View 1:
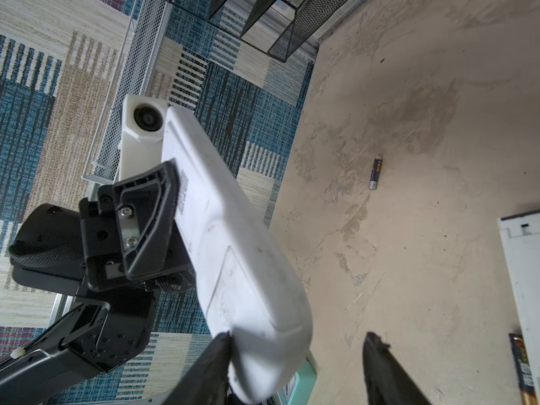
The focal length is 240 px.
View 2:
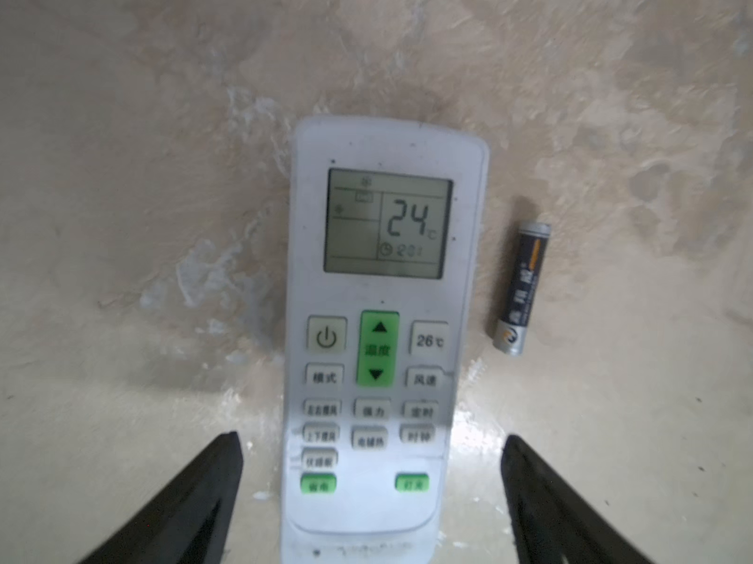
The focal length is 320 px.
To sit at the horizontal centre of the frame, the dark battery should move left.
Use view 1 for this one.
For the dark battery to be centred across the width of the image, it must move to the left.
